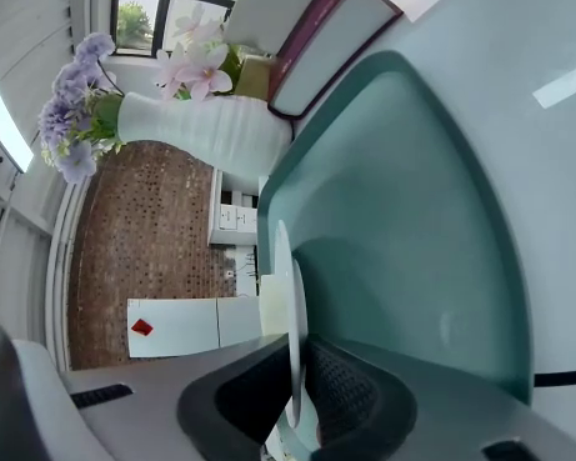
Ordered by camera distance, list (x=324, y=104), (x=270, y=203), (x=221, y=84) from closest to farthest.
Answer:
(x=324, y=104) → (x=221, y=84) → (x=270, y=203)

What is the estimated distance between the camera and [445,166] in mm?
72

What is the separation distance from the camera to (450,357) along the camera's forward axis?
2.26 inches

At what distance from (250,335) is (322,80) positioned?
2.106 metres

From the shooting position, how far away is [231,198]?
2.837m

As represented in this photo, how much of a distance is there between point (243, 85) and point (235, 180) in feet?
8.378

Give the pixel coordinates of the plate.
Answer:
(294, 344)

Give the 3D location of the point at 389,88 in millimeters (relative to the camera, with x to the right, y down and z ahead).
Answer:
(66, -99, 103)

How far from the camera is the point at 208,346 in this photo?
158.5 centimetres

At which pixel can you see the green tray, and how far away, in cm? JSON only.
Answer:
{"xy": [407, 219], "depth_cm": 9.1}

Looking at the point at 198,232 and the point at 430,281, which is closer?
the point at 430,281

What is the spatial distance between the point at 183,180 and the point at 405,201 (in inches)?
124.59

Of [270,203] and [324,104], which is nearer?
[324,104]

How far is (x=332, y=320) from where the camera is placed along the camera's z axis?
0.136 metres

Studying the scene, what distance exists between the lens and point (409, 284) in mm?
85

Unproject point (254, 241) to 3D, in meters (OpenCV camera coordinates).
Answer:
(-0.458, 0.149, 2.547)

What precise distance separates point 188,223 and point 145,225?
57.7 cm

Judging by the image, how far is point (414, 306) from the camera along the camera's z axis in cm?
8.1

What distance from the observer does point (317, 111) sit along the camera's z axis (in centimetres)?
15.3
